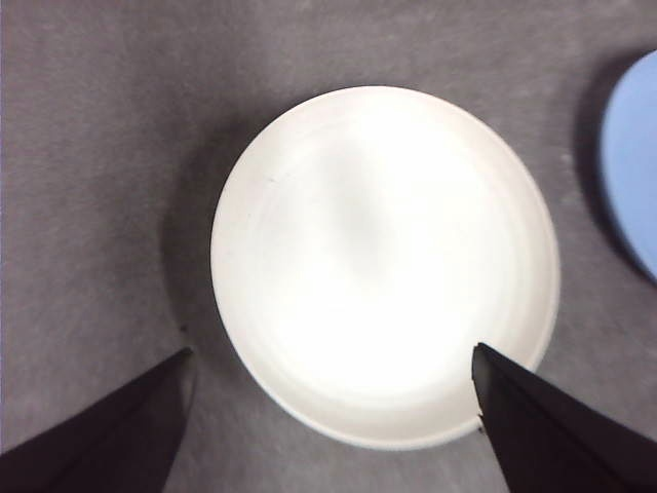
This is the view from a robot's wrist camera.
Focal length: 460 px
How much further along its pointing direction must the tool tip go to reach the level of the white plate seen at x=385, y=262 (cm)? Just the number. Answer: 16.3
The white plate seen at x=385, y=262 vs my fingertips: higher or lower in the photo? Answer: higher
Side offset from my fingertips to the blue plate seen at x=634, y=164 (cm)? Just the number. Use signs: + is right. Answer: +20.8
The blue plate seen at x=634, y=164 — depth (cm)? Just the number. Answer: 32.8
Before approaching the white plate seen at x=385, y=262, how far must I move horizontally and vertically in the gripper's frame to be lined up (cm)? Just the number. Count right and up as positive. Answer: [+3.0, -3.9]
